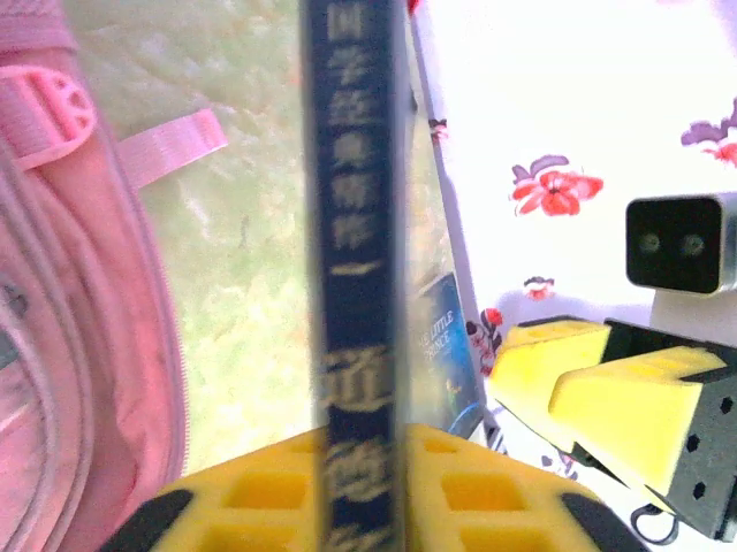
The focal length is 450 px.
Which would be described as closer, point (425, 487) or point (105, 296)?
point (425, 487)

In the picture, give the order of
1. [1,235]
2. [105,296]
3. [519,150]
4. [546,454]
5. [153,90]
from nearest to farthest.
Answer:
[1,235], [105,296], [153,90], [519,150], [546,454]

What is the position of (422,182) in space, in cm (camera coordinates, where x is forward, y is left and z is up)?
(56.6, -6.7, 11.7)

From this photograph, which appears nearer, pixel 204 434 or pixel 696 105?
pixel 204 434

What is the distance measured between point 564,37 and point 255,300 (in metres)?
0.492

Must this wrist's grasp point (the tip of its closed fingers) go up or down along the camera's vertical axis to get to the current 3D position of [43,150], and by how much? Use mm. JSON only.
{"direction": "up", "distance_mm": 77}

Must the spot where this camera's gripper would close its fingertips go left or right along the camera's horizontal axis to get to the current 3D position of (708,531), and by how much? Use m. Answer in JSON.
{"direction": "right", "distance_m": 0.107}

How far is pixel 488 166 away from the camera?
63.0 cm

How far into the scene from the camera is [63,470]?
158 millimetres

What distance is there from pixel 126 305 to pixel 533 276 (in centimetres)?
56.6

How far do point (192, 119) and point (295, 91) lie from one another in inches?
4.59

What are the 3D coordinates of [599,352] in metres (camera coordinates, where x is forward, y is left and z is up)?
(0.194, -0.099, -0.033)

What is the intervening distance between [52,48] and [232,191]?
5.67 inches

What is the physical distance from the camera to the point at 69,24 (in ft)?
0.749

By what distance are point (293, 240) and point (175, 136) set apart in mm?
118

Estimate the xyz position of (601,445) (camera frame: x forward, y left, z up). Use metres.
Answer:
(0.135, -0.070, -0.051)

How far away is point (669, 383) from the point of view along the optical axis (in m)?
0.131

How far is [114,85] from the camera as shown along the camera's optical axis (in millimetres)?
245

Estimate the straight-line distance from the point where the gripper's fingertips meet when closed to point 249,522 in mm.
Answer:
41

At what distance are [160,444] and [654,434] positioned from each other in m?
0.174

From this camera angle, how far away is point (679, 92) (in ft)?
1.643

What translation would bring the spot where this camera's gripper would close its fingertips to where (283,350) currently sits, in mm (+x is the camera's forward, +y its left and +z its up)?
(243, 64, -26)

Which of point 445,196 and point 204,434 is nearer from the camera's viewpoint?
point 204,434

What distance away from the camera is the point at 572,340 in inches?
7.30

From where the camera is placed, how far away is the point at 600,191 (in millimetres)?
569

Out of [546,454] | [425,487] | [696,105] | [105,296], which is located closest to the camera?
[425,487]

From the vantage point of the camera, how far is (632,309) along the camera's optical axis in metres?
0.590
